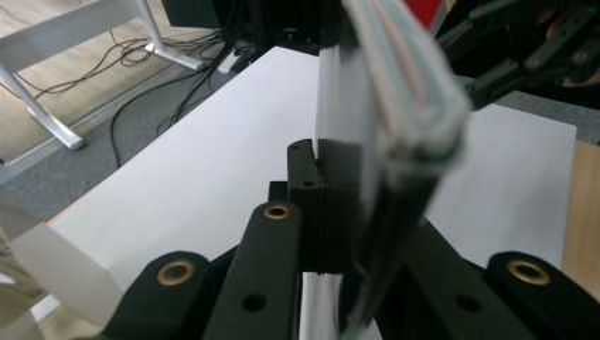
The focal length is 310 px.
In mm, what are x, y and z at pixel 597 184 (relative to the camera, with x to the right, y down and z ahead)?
(359, 19, 365)

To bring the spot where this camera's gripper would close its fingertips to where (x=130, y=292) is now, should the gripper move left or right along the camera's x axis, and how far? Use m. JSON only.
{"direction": "left", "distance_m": 0.042}

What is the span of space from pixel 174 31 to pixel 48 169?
124.6cm

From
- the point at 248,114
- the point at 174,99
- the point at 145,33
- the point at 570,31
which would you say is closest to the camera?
the point at 570,31

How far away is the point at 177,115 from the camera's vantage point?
1520 mm

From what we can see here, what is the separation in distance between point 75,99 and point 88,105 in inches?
4.46

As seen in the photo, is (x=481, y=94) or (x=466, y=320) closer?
(x=466, y=320)

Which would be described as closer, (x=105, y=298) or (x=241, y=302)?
(x=241, y=302)

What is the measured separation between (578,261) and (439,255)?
354mm

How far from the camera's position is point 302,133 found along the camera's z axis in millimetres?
438

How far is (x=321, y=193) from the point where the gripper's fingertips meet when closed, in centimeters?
2.4

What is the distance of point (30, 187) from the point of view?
127.0 centimetres

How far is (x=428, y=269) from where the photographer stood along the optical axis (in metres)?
0.059

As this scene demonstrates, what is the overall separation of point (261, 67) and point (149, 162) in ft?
0.867

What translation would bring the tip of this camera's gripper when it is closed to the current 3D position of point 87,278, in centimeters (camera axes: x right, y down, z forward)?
(-17.0, 7.5, 11.6)

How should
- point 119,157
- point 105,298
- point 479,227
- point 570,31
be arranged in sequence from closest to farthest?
point 570,31, point 105,298, point 479,227, point 119,157

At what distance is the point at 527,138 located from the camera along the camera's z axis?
0.404 metres

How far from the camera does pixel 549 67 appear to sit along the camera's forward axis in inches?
7.76

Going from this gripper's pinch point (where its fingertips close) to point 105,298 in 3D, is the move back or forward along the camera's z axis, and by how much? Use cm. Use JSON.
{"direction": "forward", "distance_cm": 11.0}

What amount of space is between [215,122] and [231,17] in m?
1.518

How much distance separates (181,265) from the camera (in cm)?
6.4

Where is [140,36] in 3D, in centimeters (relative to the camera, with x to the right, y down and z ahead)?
(-108.7, -91.8, 209.5)

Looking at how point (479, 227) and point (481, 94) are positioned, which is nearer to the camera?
point (481, 94)

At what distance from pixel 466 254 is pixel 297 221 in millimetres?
297

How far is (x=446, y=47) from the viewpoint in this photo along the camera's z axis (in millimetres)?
245

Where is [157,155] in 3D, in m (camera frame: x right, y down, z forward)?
(-0.198, -0.020, 0.430)

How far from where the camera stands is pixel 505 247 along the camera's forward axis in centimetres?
30.9
